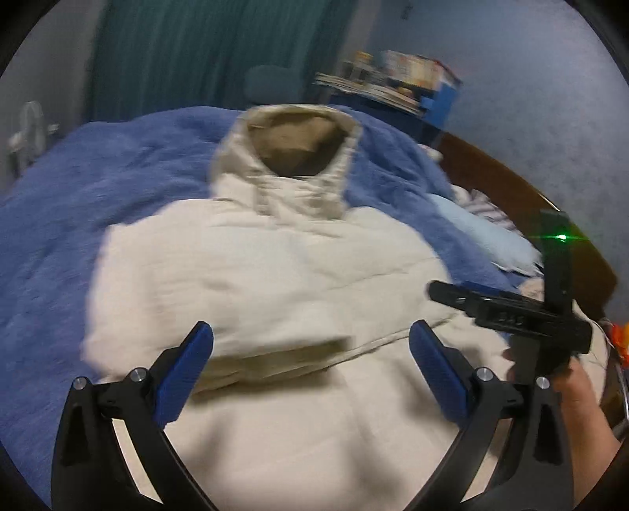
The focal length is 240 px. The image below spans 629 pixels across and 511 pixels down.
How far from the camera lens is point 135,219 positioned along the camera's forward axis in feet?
1.040

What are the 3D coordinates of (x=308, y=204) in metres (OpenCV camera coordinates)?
(-0.010, -0.097, 0.434)

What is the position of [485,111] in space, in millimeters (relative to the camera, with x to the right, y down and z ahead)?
(1010, -863, 955)

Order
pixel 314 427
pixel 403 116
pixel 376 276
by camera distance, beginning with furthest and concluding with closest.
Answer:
pixel 403 116, pixel 376 276, pixel 314 427

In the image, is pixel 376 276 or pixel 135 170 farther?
pixel 135 170

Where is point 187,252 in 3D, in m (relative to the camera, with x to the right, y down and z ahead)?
(-0.161, -0.008, 0.280)

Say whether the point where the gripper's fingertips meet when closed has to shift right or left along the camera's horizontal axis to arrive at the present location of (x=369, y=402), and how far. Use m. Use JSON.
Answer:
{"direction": "right", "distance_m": 0.054}

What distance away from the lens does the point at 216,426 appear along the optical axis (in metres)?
0.147

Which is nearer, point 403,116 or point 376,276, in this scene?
point 376,276

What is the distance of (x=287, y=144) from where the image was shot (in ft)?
1.442

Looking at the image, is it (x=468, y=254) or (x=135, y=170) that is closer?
(x=135, y=170)

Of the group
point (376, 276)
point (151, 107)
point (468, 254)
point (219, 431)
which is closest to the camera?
point (219, 431)

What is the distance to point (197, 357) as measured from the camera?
89 mm

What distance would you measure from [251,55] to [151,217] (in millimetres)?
2003

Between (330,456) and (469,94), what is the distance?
68.90 inches

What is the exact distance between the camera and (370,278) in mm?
325

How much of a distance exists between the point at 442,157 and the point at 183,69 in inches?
82.12

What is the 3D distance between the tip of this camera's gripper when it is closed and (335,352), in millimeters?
113

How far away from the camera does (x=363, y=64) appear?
158.7cm

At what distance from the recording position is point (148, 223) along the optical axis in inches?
11.89

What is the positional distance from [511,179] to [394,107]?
731 mm

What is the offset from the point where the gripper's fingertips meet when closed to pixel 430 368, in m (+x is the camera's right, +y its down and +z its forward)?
(0.049, 0.011, -0.045)

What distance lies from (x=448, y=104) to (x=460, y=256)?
1.261 m

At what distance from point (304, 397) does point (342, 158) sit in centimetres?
41.6

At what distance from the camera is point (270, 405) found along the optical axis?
0.587ft

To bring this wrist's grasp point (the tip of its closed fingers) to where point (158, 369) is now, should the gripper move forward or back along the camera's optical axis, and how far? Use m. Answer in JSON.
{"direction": "back", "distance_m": 0.062}

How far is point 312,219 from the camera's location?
44.1 cm
